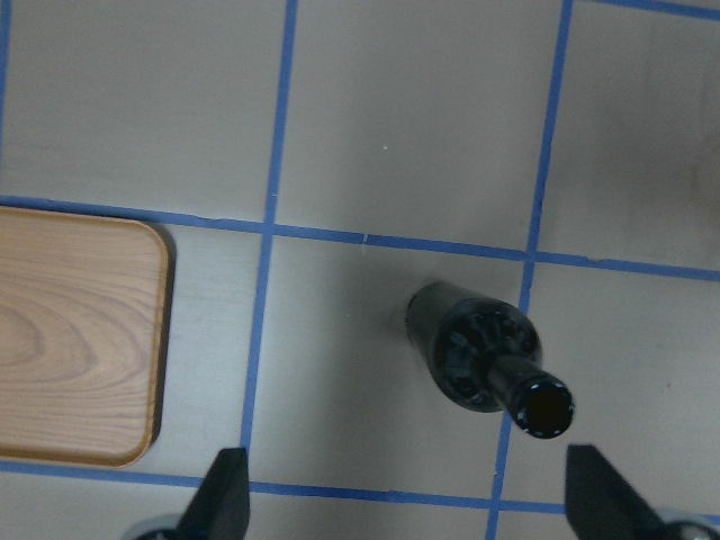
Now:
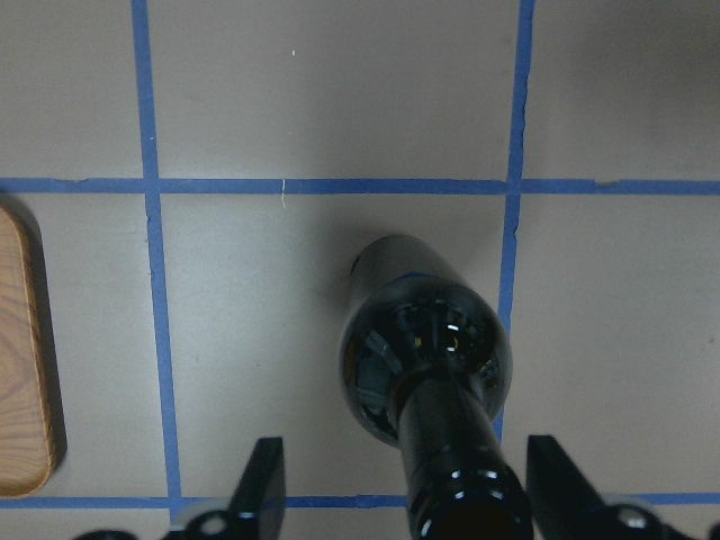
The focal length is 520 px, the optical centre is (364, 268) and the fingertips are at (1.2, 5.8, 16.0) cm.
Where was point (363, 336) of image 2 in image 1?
[448, 335]
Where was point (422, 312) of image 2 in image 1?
[487, 319]
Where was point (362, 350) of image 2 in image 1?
[448, 343]
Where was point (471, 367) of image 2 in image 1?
[526, 351]
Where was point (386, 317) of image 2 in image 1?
[463, 323]
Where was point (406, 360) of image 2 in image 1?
[480, 347]
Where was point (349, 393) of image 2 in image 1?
[438, 371]
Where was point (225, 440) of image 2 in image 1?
[289, 433]
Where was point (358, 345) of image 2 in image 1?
[444, 341]
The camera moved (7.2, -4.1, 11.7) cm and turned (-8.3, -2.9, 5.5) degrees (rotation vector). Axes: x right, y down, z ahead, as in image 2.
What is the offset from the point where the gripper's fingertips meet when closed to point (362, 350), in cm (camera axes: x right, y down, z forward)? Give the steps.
Same point in image 1: (448, 343)
Lens distortion: small
Corrected for the turn = (448, 343) rotated by (8.3, 2.9, -5.5) degrees = (478, 258)
Disparity in x = 478 - 362 = 116 px
Pixels from centre = 478 - 364 = 114 px
Depth = (focal length · move right - pixels from centre · move ahead) / disparity = (520 · 7.2 - 114 · 11.7) / 116 = (3744 - 1333.8) / 116 = 2410.2 / 116 = 20.8 cm
Right of the camera = (x - centre x) · depth / focal length = (362 - 364) · 20.8 / 520 = -0.1 cm
Down from the camera = (y - centre y) · depth / focal length = (350 - 268) · 20.8 / 520 = 3.3 cm
From the fingertips = (right, down, depth) - fingertips = (-0.1, 3.3, 20.8) - (1.2, 5.8, 16.0) = (-1.3, -2.5, 4.8) cm
Would closing now pinch that exact spot? no
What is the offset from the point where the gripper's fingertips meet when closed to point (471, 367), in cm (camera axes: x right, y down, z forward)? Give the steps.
Same point in image 1: (526, 351)
Lens distortion: small
Corrected for the turn = (526, 351) rotated by (8.3, 2.9, -5.5) degrees = (557, 259)
Disparity in y = 259 - 367 = -108 px
Pixels from centre = 259 - 268 = -9 px
Depth = (focal length · move down - pixels from centre · move ahead) / disparity = (520 · (-4.1) - (-9) · 11.7) / (-108) = (-2132 - (-105.3)) / (-108) = -2026.7 / (-108) = 18.8 cm
Right of the camera = (x - centre x) · depth / focal length = (471 - 364) · 18.8 / 520 = 3.9 cm
Down from the camera = (y - centre y) · depth / focal length = (367 - 268) · 18.8 / 520 = 3.6 cm
From the fingertips = (right, down, depth) - fingertips = (3.9, 3.6, 18.8) - (1.2, 5.8, 16.0) = (2.7, -2.2, 2.8) cm
Would closing now pinch that exact spot? no
